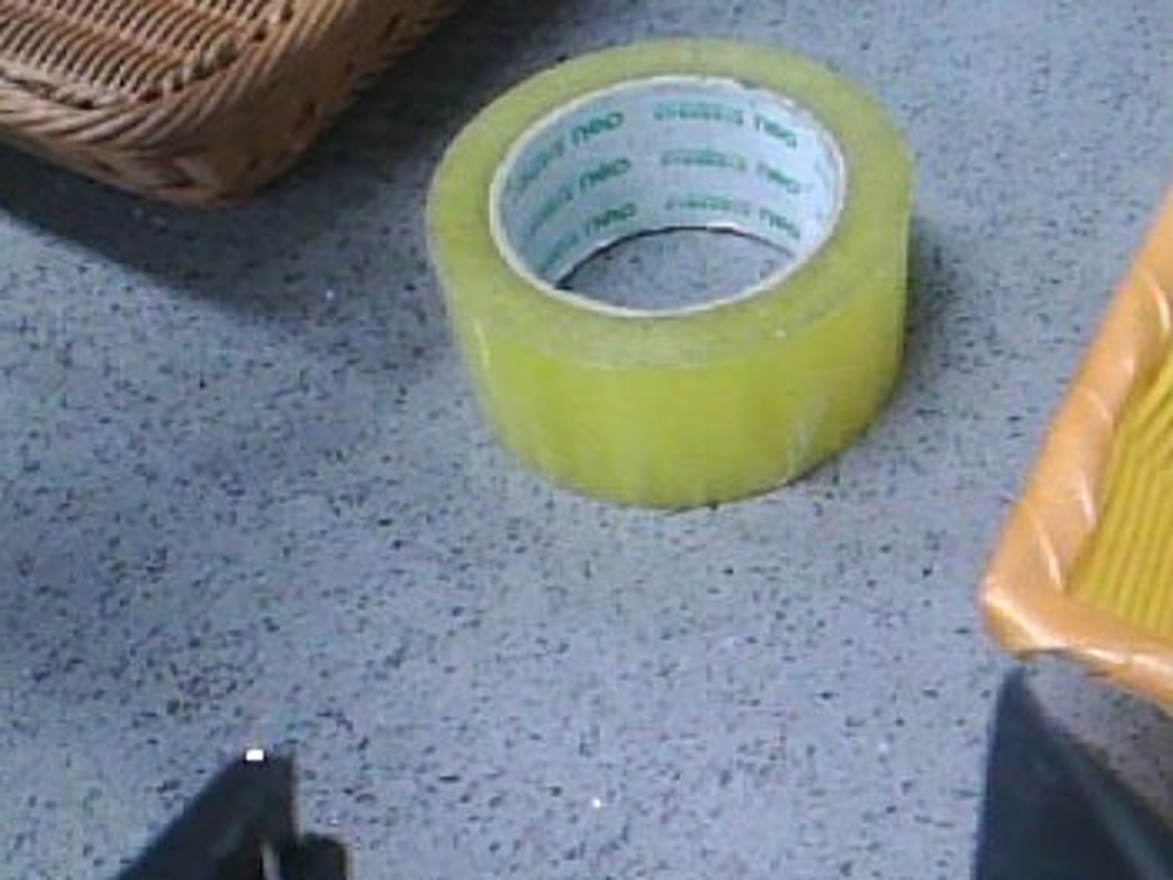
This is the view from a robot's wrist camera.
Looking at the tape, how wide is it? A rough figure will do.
103 mm
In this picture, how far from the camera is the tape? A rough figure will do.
348 mm
